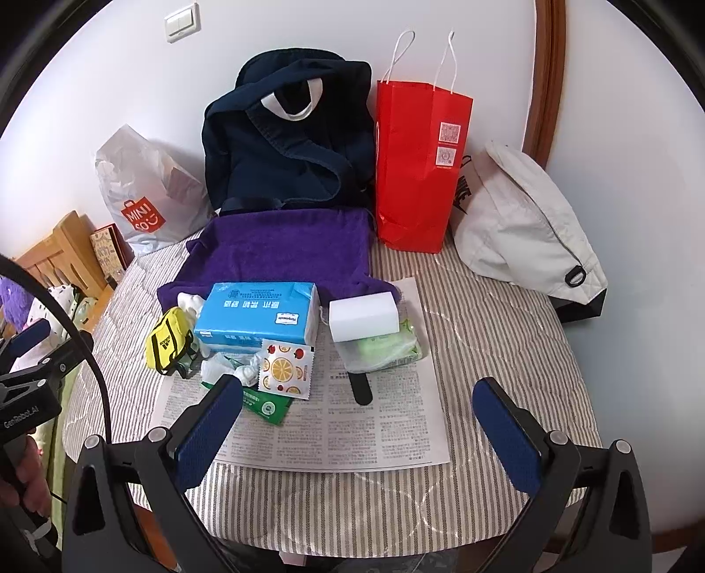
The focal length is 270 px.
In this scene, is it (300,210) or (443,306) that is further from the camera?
(300,210)

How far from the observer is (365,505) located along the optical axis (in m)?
0.223

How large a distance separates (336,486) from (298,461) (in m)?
0.049

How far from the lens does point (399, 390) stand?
1.011ft

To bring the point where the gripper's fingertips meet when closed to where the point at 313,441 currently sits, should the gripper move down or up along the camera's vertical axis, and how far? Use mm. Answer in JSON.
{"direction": "down", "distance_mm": 120}

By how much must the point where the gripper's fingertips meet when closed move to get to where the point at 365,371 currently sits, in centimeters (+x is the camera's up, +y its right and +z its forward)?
(-4.5, 0.8, 17.0)

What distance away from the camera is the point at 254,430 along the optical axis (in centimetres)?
27.4

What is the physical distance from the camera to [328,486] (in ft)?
0.782

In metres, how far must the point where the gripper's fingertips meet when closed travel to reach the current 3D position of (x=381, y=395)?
0.194

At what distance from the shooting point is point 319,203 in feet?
1.593

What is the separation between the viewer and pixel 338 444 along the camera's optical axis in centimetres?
26.4

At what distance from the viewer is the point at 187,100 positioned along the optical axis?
41.5 centimetres

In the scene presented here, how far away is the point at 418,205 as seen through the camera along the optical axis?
15.53 inches

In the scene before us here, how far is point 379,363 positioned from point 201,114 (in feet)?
2.183

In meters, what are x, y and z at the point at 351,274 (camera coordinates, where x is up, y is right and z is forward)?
(0.038, -0.010, 0.410)

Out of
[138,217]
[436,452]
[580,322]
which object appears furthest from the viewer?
[138,217]

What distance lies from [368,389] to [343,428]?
0.186 ft

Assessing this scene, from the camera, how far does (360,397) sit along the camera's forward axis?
0.302 meters

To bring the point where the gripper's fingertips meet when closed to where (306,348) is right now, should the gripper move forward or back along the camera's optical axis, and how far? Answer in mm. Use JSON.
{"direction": "forward", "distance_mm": 178}

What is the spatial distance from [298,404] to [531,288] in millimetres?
367

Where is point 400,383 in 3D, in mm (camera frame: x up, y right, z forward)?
(-101, 51, 315)

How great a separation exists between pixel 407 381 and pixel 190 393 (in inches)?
11.46

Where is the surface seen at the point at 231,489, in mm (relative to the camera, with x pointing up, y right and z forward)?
(-215, -144, 227)

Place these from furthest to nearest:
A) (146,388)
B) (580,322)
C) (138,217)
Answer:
(138,217) → (580,322) → (146,388)

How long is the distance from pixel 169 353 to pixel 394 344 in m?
0.312

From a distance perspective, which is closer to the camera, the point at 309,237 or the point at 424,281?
the point at 424,281
